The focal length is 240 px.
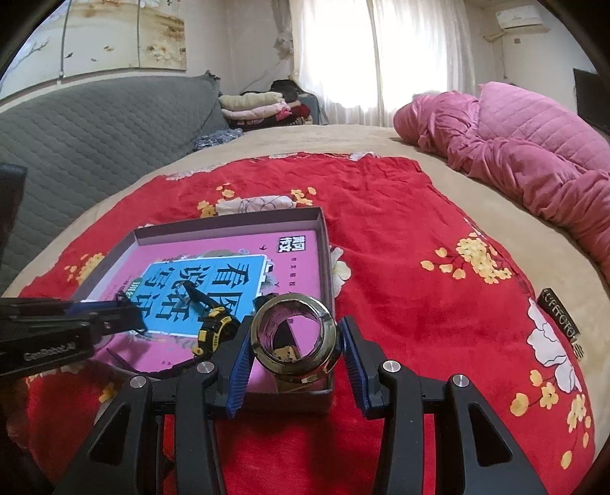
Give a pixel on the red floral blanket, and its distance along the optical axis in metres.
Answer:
[400,274], 0.215 metres

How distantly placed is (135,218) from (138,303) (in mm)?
305

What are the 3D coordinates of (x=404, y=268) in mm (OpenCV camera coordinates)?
(104, 7, 221)

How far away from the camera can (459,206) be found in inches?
14.40

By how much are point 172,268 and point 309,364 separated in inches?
9.30

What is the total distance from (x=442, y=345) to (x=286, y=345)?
0.125 meters

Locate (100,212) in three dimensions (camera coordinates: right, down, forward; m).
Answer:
(-0.628, -0.154, 0.528)

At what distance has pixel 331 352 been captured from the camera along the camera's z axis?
0.312 feet

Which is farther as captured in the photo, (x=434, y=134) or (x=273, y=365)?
(x=434, y=134)

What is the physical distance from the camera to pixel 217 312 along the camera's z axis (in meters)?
0.147

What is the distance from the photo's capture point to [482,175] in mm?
469

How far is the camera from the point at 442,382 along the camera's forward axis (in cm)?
6.9

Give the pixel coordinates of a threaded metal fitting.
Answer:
[295, 335]

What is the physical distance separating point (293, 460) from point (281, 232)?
252 millimetres

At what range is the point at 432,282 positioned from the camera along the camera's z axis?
0.669 feet

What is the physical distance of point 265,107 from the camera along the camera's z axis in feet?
5.094

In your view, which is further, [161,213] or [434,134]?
[434,134]

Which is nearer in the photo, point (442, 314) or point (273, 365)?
point (273, 365)

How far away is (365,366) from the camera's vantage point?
7.7cm
